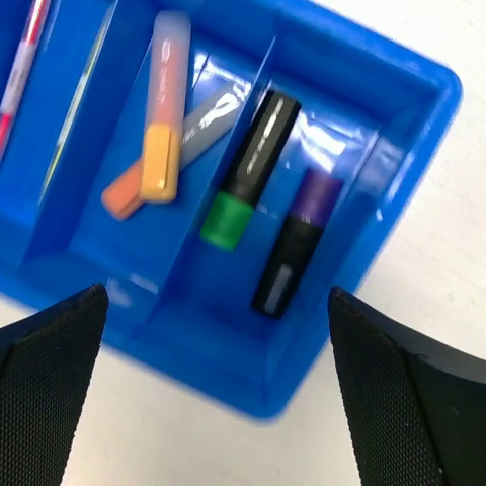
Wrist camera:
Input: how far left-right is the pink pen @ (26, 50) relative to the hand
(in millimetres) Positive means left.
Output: +133
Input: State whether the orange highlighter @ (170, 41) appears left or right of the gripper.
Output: left
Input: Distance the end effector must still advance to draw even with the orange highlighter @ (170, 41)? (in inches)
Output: 6.6
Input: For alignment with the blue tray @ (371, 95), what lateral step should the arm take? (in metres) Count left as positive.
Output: -0.083
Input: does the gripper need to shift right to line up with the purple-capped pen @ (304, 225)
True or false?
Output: true
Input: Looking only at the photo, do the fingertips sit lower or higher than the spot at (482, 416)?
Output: higher
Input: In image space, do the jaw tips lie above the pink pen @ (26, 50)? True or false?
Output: false
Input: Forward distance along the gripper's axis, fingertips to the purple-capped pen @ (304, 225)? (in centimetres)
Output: 9.2
